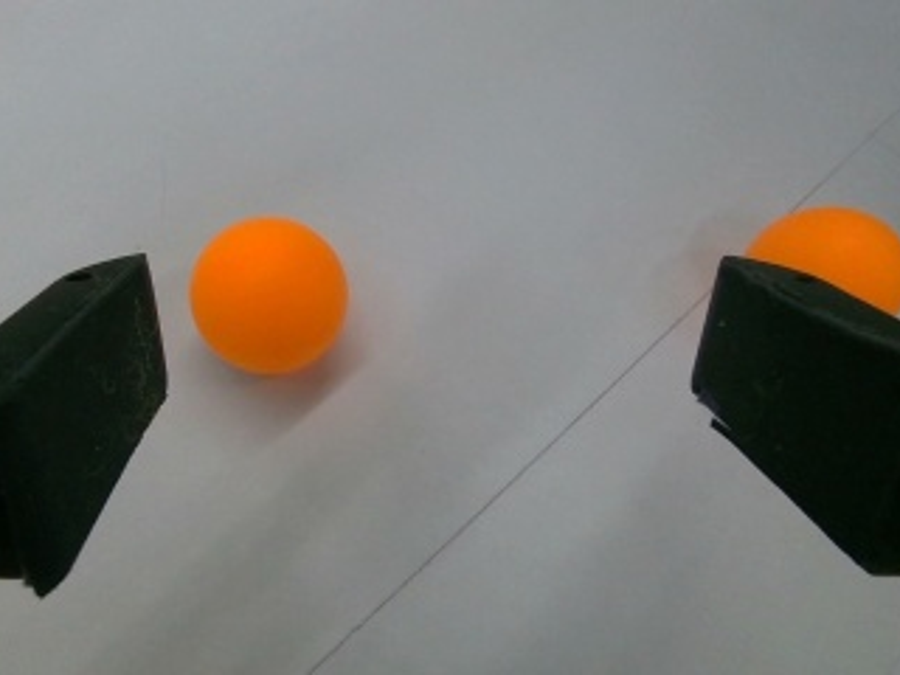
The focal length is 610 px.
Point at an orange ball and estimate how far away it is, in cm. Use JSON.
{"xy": [268, 288], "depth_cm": 14.5}
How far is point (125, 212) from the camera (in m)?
0.191
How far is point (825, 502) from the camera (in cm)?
7.3
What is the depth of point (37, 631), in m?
0.138
